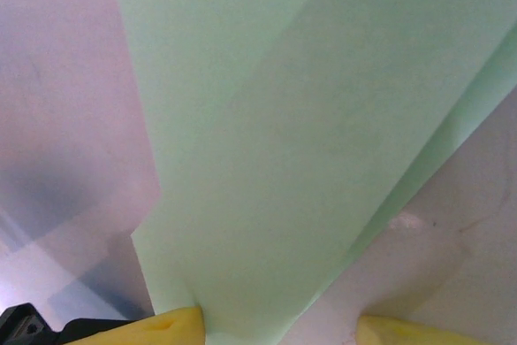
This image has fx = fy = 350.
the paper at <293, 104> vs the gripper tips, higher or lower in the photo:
higher
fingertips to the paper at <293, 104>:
6.0 centimeters
